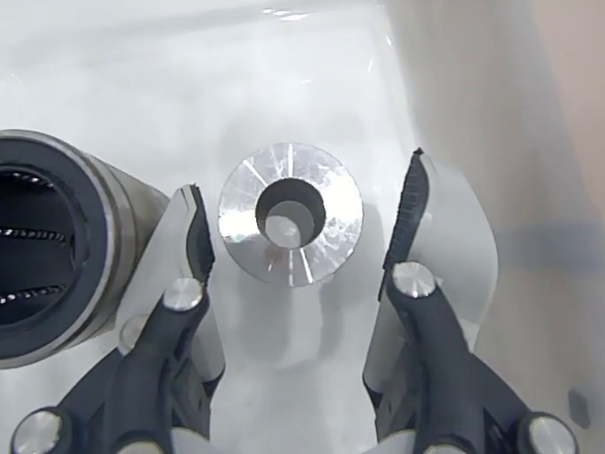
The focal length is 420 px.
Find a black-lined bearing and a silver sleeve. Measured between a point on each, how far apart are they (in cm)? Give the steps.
Black-lined bearing: at (4, 248), depth ≈ 10.4 cm
Silver sleeve: at (332, 206), depth ≈ 10.9 cm
Difference across the image ≈ 8.3 cm
Depth difference = 10.9 - 10.4 = 0.5 cm
Straight-line distance = √(difference across the image² + depth difference²) = √(8.3² + 0.5²) = 8.3 cm
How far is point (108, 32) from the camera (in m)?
0.167
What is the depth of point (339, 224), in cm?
10.9
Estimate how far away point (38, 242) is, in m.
0.116
